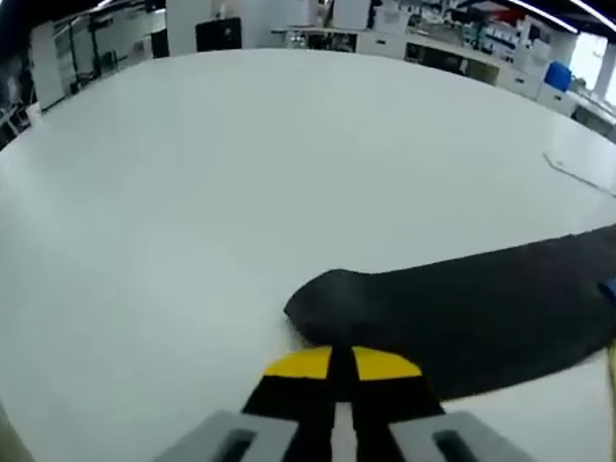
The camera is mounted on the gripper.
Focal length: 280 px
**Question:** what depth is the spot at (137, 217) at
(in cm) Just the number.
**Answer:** 25

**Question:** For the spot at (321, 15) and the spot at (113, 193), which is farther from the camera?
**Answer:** spot at (321, 15)

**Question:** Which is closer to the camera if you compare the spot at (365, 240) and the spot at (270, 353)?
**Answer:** spot at (270, 353)

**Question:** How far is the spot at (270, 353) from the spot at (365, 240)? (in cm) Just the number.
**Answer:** 12

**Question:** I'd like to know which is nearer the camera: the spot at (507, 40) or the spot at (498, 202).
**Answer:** spot at (498, 202)

